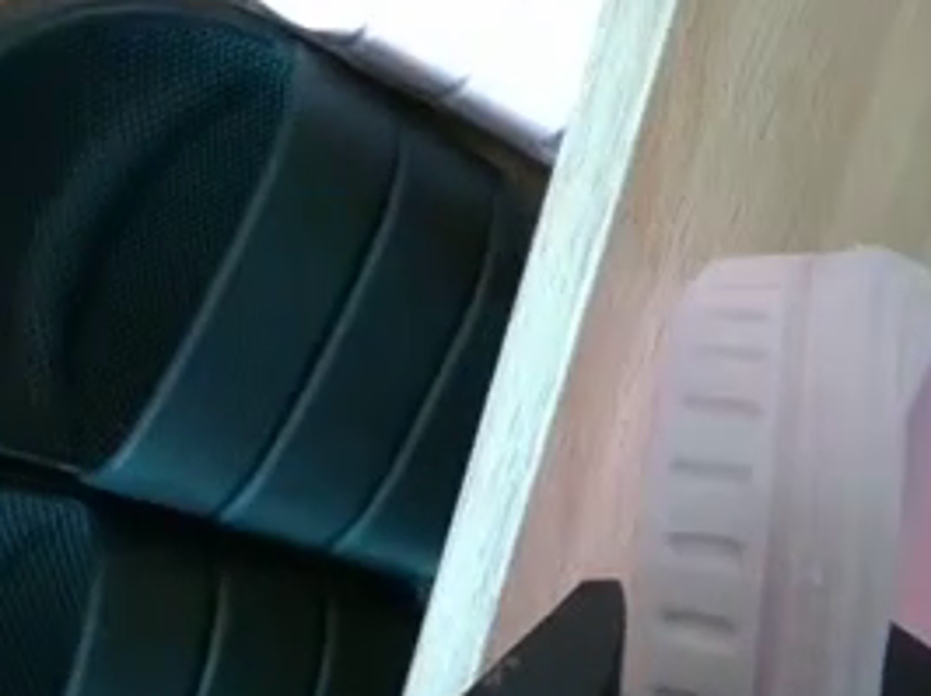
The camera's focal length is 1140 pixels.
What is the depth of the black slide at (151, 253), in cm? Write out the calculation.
True span ≈ 9.5 cm
Edges: (85, 480), (225, 7)
Span in pixels = √((225 − 85)² + (480 − 7)²) = 493 px
Depth = focal length × true span / span in pixels = 1140 × 9.5 / 493 = 22.0 cm
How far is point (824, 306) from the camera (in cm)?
7.9
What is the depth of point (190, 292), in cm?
21.8
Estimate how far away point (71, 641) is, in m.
0.228
